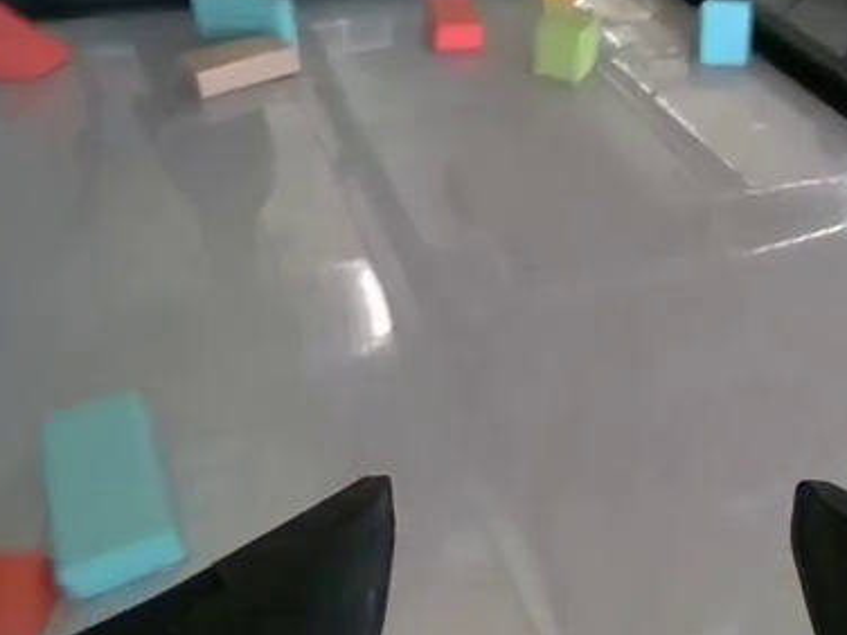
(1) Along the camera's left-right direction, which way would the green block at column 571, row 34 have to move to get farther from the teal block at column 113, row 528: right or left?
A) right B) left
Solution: A) right
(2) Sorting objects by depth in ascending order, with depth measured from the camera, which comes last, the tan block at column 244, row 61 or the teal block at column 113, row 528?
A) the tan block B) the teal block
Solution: A) the tan block
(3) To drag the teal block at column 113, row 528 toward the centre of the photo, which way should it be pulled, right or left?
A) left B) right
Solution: B) right
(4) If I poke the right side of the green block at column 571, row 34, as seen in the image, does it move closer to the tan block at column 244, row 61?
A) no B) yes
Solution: B) yes
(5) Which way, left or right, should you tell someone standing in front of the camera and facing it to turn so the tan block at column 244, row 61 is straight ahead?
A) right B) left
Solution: A) right
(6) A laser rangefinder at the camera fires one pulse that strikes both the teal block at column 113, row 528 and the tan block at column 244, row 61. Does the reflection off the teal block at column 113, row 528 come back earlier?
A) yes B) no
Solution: A) yes
